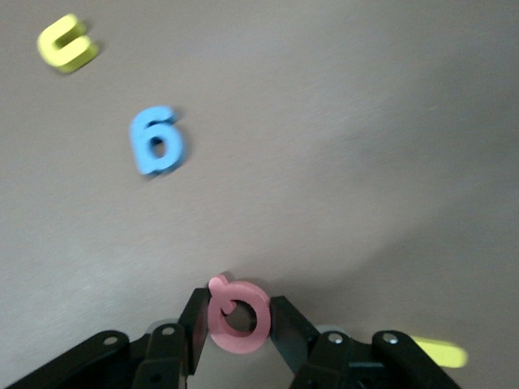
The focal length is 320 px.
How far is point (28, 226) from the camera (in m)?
0.168
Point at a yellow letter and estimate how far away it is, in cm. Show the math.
Location: (66, 49)
Opposite edges: (45, 59), (84, 33)
Span in the image = √((84 − 45)² + (59 − 33)²) = 47 px
Physical span ≈ 2.5 cm
Distance = focal length × physical span ÷ span in the image = 320 × 2.5 ÷ 47 = 17.0 cm
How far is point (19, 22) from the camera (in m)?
0.175
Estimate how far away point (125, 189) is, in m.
0.165
